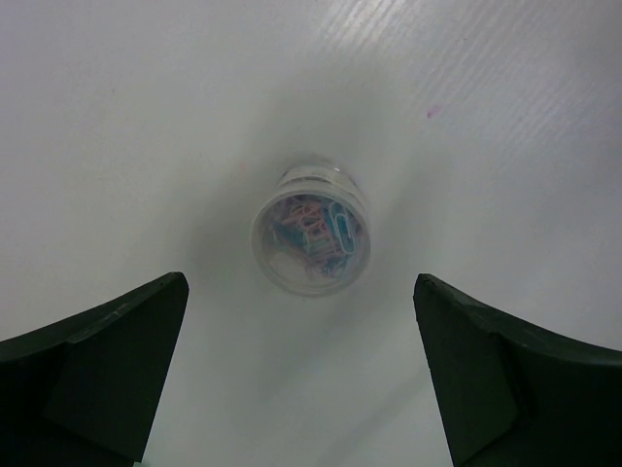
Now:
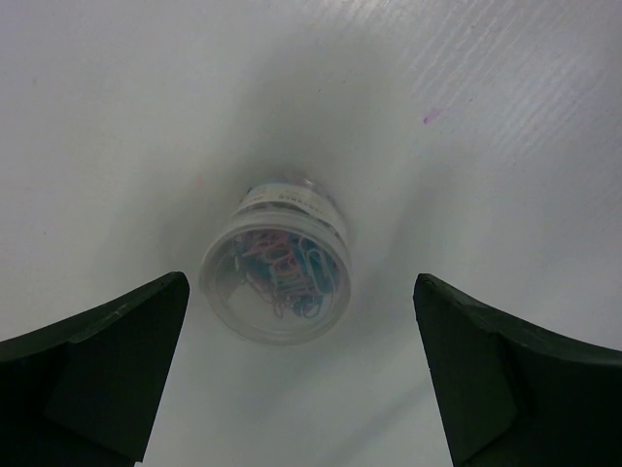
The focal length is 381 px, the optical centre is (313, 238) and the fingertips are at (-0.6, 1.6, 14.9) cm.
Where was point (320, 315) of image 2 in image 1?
[344, 275]
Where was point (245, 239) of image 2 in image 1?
[285, 207]
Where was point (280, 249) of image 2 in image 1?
[312, 217]
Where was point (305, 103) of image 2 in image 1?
[328, 104]
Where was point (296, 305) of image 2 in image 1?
[324, 268]
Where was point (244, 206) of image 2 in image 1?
[283, 182]
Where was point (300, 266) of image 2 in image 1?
[330, 230]
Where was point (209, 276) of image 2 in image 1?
[257, 241]
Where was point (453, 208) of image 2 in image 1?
[451, 192]
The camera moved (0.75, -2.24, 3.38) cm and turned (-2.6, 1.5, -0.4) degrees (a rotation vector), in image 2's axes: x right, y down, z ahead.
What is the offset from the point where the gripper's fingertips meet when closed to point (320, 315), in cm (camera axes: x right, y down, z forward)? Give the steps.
Match in image 1: (344, 275)
Lens distortion: small
Corrected for the turn = (344, 275) rotated by (2.6, -1.5, 0.4) degrees = (334, 258)
Shift in y = 258 - 315 = -57 px
Pixels from centre = 258 - 238 = 20 px
Depth = (focal length · move down - pixels from centre · move ahead) / shift = (381 · (-2.24) - 20 · 3.38) / (-57) = (-853.44 - 67.6) / (-57) = -921.04 / (-57) = 16.2 cm
Right of the camera = (x - centre x) · depth / focal length = (320 - 313) · 16.2 / 381 = 0.3 cm
Down from the camera = (y - centre y) · depth / focal length = (315 - 238) · 16.2 / 381 = 3.3 cm
From the fingertips = (right, down, depth) - fingertips = (0.3, 3.3, 16.2) - (-0.6, 1.6, 14.9) = (0.9, 1.7, 1.3) cm
Would closing now pinch that exact spot? no
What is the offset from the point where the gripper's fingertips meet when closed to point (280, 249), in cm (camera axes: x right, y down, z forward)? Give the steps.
Match in image 1: (312, 217)
Lens distortion: small
Corrected for the turn = (312, 217) rotated by (2.6, -1.5, 0.4) degrees = (302, 200)
Shift in y = 200 - 249 = -49 px
Pixels from centre = 200 - 238 = -38 px
Depth = (focal length · move down - pixels from centre · move ahead) / shift = (381 · (-2.24) - (-38) · 3.38) / (-49) = (-853.44 - (-128.44)) / (-49) = -725 / (-49) = 14.8 cm
Right of the camera = (x - centre x) · depth / focal length = (280 - 313) · 14.8 / 381 = -1.3 cm
Down from the camera = (y - centre y) · depth / focal length = (249 - 238) · 14.8 / 381 = 0.4 cm
From the fingertips = (right, down, depth) - fingertips = (-1.3, 0.4, 14.8) - (-0.6, 1.6, 14.9) = (-0.7, -1.2, -0.1) cm
Would closing now pinch that exact spot? maybe
